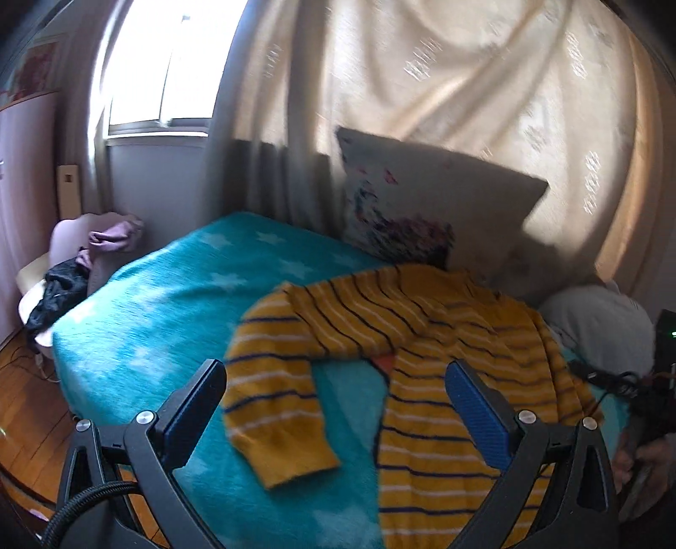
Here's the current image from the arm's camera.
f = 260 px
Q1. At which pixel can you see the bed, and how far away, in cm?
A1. 169,321, 26.6 centimeters

